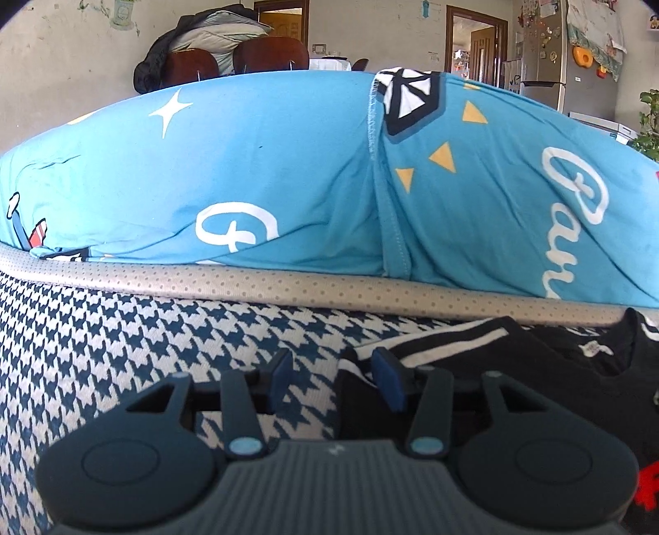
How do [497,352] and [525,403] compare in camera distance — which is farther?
[497,352]

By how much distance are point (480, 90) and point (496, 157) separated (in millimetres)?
62

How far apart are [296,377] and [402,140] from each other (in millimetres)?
174

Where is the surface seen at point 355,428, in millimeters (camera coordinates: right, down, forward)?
(9, 67, 132)

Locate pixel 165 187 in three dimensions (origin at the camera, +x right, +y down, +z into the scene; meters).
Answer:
(-0.149, -0.085, 0.229)

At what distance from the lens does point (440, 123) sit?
19.5 cm

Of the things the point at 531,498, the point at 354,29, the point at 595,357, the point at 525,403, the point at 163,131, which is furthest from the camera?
the point at 354,29

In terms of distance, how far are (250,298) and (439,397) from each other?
173 mm

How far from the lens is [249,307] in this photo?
0.716ft

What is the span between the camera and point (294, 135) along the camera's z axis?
0.681 feet

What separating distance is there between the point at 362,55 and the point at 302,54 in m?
2.612

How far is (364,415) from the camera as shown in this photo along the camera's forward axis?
13.8cm

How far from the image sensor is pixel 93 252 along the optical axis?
25.7cm

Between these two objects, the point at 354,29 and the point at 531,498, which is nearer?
the point at 531,498

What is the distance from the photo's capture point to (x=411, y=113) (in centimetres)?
19.5

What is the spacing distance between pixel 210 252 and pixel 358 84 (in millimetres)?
179

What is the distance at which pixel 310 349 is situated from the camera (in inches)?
7.34

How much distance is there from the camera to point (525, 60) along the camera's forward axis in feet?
5.186

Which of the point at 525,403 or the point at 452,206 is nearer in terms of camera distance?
the point at 525,403

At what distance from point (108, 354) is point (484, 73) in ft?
15.381

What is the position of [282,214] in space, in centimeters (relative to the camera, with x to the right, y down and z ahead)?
(-4.0, -5.2, 22.5)

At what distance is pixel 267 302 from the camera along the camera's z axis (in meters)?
0.222

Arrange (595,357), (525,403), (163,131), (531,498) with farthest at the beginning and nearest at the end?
(163,131)
(595,357)
(525,403)
(531,498)
